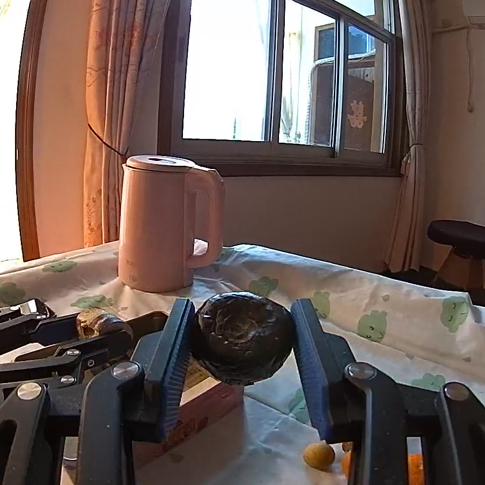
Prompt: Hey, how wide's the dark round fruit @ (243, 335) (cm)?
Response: 3.3 centimeters

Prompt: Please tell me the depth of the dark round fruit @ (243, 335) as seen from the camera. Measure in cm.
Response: 10.4 centimeters

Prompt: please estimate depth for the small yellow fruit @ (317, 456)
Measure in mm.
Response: 219 millimeters

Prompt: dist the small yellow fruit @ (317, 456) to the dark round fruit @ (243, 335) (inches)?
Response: 8.1 inches

